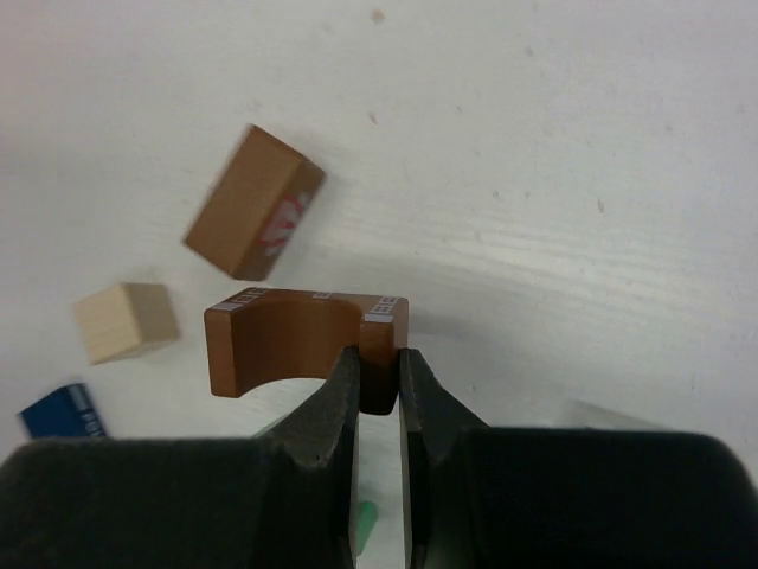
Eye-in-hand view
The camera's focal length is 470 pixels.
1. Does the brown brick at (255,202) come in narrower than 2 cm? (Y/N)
N
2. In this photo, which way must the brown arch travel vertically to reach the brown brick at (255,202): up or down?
up
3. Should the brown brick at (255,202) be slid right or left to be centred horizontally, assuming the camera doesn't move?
right
